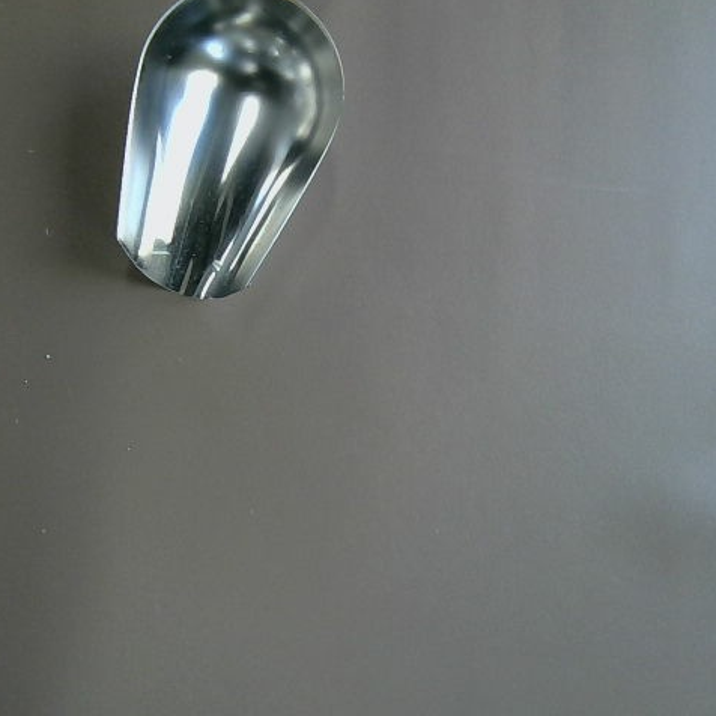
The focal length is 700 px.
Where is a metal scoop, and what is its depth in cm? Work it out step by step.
Location: (238, 92)
Opposite edges: (130, 124), (319, 162)
Apparent size = sqrt((319 - 130)^2 + (162 - 124)^2) = 193 px
True size ≈ 9.2 cm
Depth = focal length * true size / apparent size = 700 * 9.2 / 193 = 33.4 cm
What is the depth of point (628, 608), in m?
0.372
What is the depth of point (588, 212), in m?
0.383
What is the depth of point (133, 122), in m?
0.328
